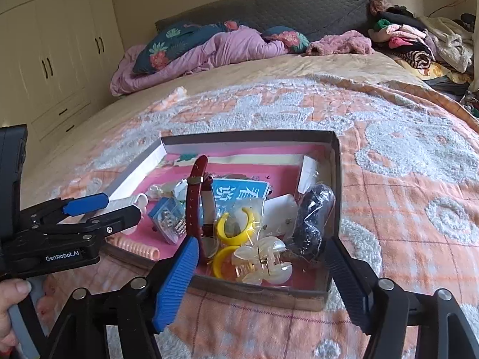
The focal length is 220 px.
**Question:** the dark bead bag how wide
Measure in cm.
**Answer:** Approximately 2.5 centimetres.

